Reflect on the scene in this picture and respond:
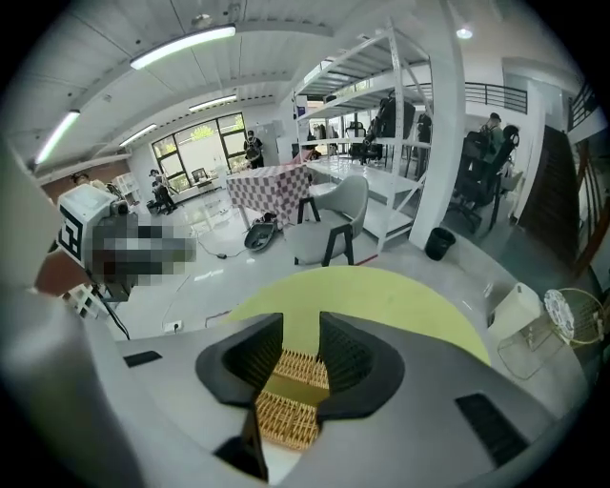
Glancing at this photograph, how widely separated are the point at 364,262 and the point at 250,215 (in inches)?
78.61

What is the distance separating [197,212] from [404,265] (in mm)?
4152

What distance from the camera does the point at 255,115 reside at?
3.782 m

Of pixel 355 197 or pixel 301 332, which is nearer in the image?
pixel 301 332

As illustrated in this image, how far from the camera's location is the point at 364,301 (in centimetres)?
30.3

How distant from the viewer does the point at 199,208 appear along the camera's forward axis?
3273 mm

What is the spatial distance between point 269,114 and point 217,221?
13.780 ft

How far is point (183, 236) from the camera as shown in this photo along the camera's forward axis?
7.134 ft

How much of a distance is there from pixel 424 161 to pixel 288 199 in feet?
6.471

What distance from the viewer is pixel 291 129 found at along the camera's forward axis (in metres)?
4.359

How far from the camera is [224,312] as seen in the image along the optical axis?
105.8 centimetres

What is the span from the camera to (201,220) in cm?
259.3

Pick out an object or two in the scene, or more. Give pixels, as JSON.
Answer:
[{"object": "wicker box", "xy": [289, 401]}]

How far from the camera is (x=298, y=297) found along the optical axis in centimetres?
33.3

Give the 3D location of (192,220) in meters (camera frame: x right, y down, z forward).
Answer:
(-2.454, -0.468, 2.687)

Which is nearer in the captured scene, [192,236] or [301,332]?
[301,332]

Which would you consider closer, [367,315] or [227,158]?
[367,315]

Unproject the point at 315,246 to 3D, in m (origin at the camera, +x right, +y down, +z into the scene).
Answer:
(0.074, 0.027, 0.888)
